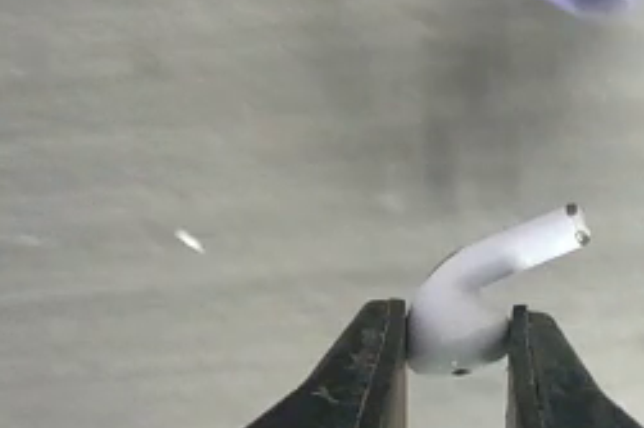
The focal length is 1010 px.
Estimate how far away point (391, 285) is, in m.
0.180
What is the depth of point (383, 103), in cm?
15.8
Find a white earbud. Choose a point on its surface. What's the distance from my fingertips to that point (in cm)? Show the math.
Where the fingertips would meet: pixel (447, 322), depth: about 14.9 cm
White earbud: pixel (452, 331), depth: about 14.2 cm
Ahead = object depth - fingertip depth = 14.2 - 14.9 = -0.7 cm
Right of the fingertips: about 0.1 cm
Down from the fingertips: about 0.1 cm
Total distance = sqrt(ahead^2 + right^2 + down^2) = sqrt((-0.7)^2 + 0.1^2 + 0.1^2) = 0.7 cm
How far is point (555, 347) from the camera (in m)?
0.124
